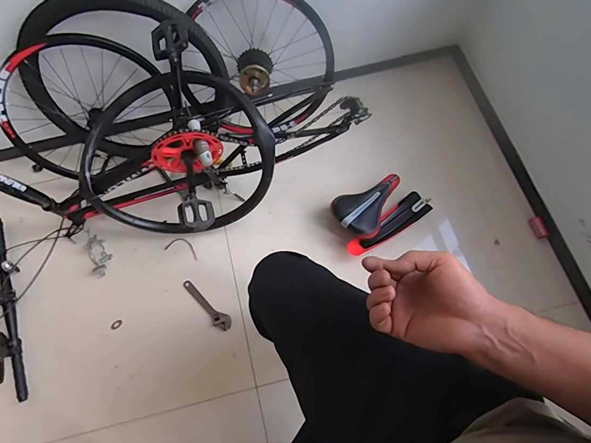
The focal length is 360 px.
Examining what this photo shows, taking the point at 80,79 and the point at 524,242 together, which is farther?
the point at 524,242

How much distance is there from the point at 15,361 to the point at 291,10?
1.210m

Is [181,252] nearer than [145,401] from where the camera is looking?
No

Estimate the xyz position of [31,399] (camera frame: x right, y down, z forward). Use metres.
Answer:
(-0.730, 0.494, 0.968)

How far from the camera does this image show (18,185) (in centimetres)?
82.4

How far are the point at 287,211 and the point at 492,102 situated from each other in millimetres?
740

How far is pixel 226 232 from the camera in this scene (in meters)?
1.106

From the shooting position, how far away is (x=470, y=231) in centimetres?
114.7

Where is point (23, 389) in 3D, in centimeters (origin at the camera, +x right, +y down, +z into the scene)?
(-75.3, 46.6, 97.0)

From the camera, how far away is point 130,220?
3.389 feet

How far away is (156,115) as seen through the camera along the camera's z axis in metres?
1.053

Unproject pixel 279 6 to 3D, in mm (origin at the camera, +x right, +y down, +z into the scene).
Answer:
(-41, -537, 891)

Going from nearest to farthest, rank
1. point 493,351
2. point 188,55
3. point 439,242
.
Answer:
1. point 493,351
2. point 188,55
3. point 439,242

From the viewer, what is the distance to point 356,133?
1.237 m

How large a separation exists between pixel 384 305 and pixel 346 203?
2.254 feet

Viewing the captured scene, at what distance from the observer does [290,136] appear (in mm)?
881

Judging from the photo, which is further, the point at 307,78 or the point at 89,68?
the point at 307,78

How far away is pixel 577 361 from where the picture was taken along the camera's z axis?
0.324 m

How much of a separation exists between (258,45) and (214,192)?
454 millimetres

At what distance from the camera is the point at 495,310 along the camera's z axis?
1.162 ft

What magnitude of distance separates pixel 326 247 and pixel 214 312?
15.09 inches

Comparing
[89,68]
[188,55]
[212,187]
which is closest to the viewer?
[89,68]

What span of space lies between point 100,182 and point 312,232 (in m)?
0.627
